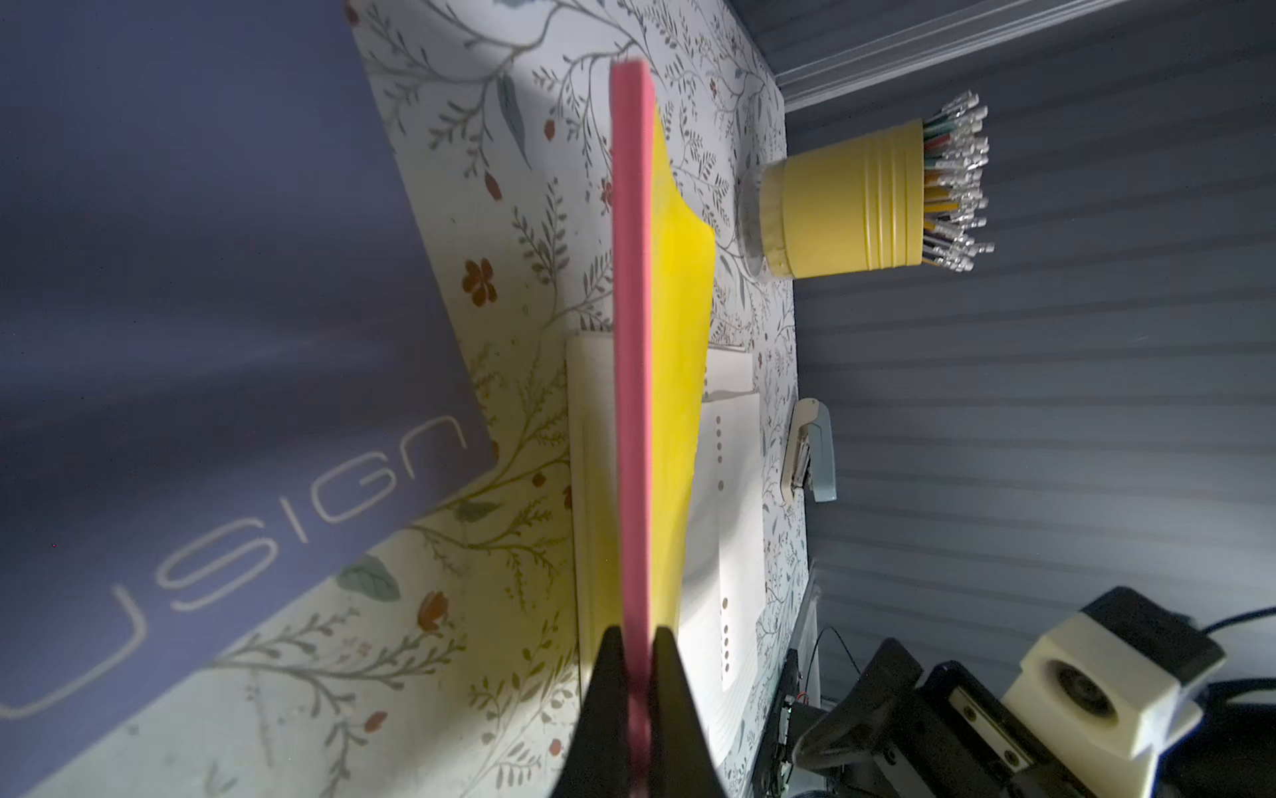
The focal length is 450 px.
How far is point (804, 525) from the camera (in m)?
0.737
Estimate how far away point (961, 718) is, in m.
0.229
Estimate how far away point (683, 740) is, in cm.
6.6
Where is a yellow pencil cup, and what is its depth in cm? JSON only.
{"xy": [835, 211], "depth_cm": 39.4}
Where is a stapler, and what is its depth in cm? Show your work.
Pixel: (808, 472)
Opposite edges: (808, 398), (808, 489)
Size in pixels = 489 - 398 = 91 px
True size ≈ 13.1 cm
Distance = focal length * true size / size in pixels = 450 * 13.1 / 91 = 64.8 cm
